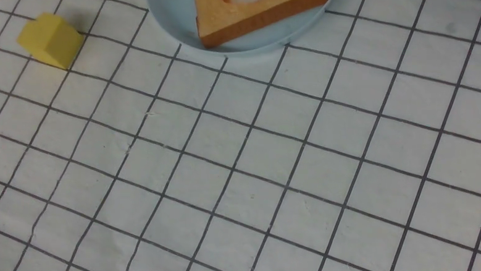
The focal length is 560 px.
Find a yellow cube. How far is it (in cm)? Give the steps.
Pixel: (49, 38)
Edges: (38, 60), (62, 18)
Span in the image = √((62 - 38)² + (60 - 18)²) = 48 px
True span ≈ 4.8 cm
Distance = focal length · true span / span in the image = 560 · 4.8 / 48 = 56.0 cm
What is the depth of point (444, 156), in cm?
42.6
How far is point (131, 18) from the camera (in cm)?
55.6
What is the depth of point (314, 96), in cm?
47.2
